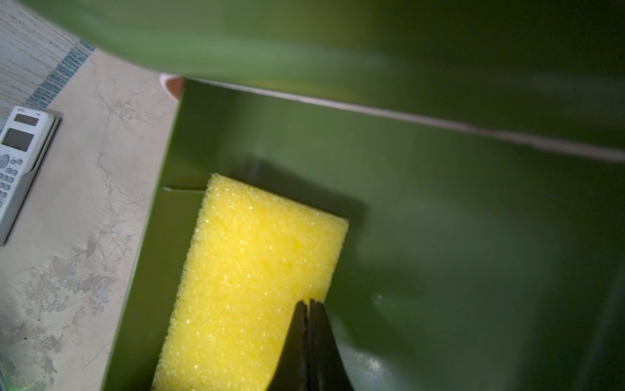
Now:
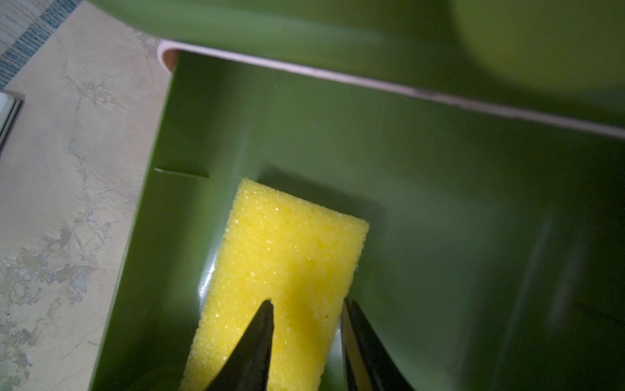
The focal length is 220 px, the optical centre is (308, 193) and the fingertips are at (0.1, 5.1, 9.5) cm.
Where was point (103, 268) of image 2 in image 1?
[123, 280]
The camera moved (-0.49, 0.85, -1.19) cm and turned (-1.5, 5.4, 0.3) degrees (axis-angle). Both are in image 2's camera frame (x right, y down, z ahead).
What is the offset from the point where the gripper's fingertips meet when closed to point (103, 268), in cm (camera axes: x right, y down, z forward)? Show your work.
Match in image 1: (123, 280)
Lens distortion: small
With the camera's turn undone = (123, 280) rotated by (1.5, -5.4, -0.3) degrees = (87, 282)
Shift in x = 87 - 103 = -16 px
Pixels from centre = 87 - 308 = -221 px
Depth = (focal length * move right - pixels from centre * move ahead) / shift = (220 * (-0.49) - (-221) * (-1.19)) / (-16) = (-107.8 - 262.99) / (-16) = -370.79 / (-16) = 23.2 cm
Right of the camera ~ -21.7 cm
Down from the camera ~ 7.4 cm
From the fingertips = (right, down, depth) - fingertips = (-21.7, 7.4, 23.2) - (0.1, 5.1, 9.5) = (-21.8, 2.3, 13.7) cm
Between the fingers? no
